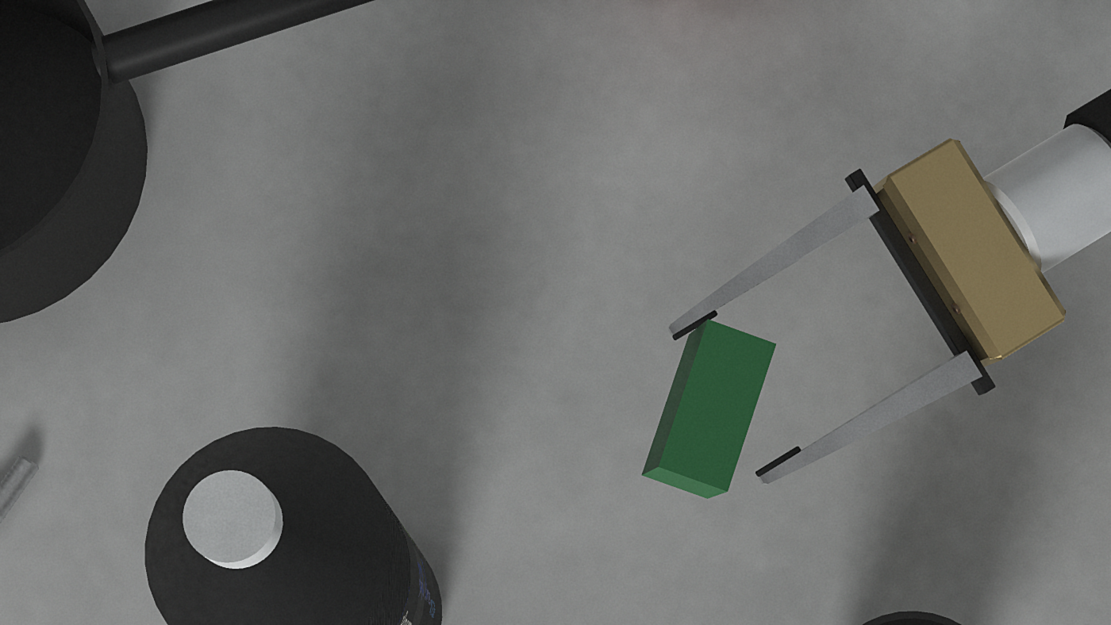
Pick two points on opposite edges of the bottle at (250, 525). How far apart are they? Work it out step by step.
Actual span ≈ 9.7 cm
Endpoints: (148, 525), (402, 525)
Span in pixels = 402 - 148 = 254 px
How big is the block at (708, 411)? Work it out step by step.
Actual span ≈ 6.9 cm
Endpoints: (682, 489), (736, 329)
Span in pixels = √((736 - 682)² + (489 - 329)²) = 169 px
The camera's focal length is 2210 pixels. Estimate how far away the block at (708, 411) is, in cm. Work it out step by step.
Depth = focal length · actual span / span in pixels = 2210 · 6.9 / 169 = 90.2 cm
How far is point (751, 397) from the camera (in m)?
0.89
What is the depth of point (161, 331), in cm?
104.9
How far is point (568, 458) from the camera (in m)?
1.03
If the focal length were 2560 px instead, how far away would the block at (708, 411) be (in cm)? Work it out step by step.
Depth = focal length · actual span / span in pixels = 2560 · 6.9 / 169 = 104.5 cm
